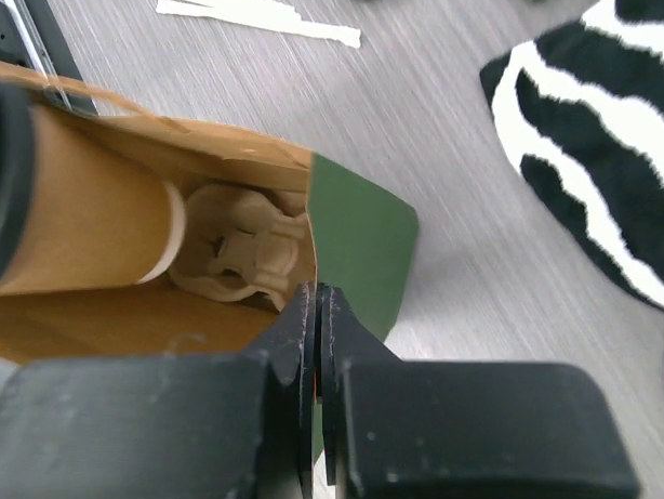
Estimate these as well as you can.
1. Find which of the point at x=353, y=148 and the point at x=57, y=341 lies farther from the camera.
the point at x=353, y=148
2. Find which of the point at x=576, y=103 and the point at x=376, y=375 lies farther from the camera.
the point at x=576, y=103
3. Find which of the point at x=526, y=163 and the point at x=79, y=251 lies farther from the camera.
the point at x=526, y=163
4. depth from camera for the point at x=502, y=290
approx. 15.3 inches
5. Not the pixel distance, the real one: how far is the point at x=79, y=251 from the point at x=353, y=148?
approx. 11.7 inches
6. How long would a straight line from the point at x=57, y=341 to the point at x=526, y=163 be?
approx. 14.5 inches
